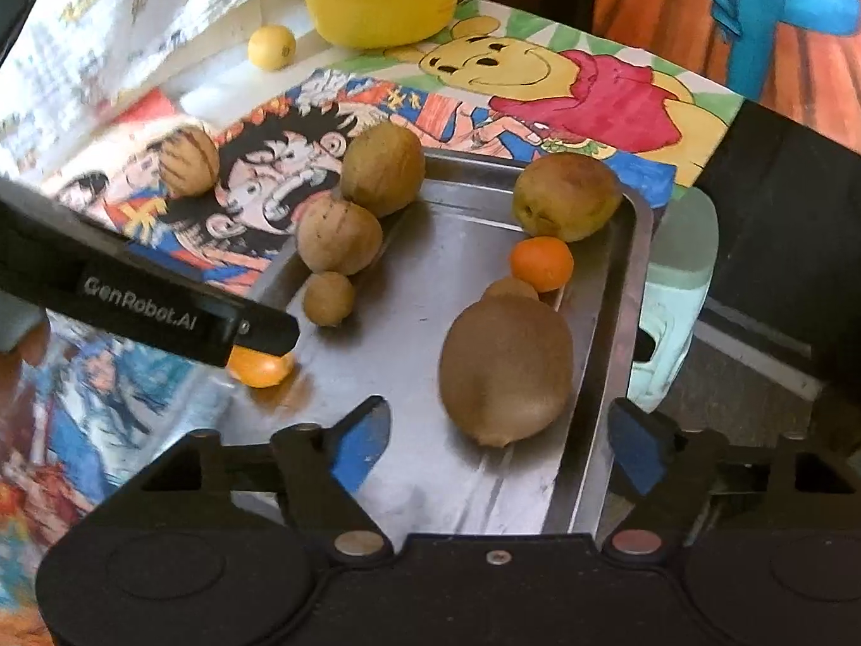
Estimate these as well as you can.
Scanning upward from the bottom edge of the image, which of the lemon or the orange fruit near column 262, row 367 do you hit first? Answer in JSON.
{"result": "the orange fruit"}
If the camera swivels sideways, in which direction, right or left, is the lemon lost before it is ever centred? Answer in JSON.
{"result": "right"}
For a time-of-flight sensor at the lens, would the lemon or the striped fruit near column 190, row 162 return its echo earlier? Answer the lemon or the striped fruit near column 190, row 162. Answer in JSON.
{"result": "the striped fruit"}
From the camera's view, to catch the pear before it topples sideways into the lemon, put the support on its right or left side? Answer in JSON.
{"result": "left"}
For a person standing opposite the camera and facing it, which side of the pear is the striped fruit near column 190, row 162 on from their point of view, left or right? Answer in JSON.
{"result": "right"}
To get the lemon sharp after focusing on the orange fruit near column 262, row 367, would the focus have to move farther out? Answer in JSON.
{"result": "yes"}
